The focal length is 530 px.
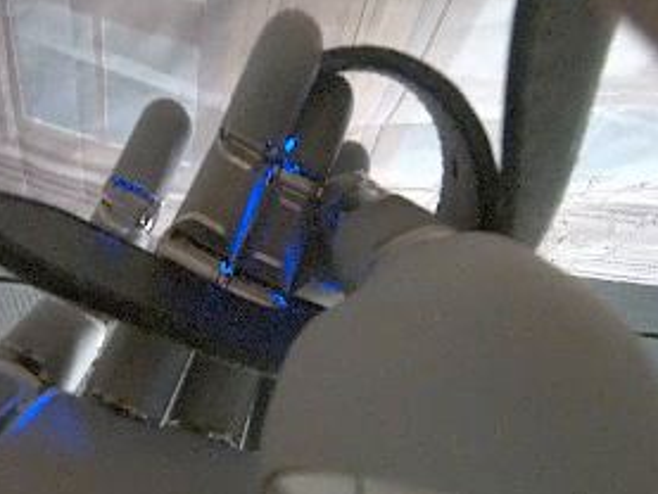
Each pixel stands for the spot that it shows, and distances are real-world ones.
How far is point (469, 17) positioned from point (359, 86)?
3.32 inches

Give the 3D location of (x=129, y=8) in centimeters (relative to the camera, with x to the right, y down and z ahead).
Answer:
(-15.9, -17.2, 41.1)

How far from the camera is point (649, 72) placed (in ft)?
1.638

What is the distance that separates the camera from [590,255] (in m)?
0.759

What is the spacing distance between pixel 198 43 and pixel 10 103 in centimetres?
20.5

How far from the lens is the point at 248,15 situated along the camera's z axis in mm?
409

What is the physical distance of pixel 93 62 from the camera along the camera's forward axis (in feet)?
1.445

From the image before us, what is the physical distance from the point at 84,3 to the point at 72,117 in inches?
4.02

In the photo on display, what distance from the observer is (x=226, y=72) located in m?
0.438

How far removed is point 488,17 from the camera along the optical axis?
1.357ft

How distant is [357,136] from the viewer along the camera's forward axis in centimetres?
49.8

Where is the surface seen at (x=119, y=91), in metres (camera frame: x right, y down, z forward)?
(-0.186, -0.126, 0.454)

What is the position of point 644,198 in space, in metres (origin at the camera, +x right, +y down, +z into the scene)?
(0.331, -0.043, 0.671)

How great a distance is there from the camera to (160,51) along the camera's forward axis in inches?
16.95

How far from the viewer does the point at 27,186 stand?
53.1cm

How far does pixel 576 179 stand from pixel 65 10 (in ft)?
1.659
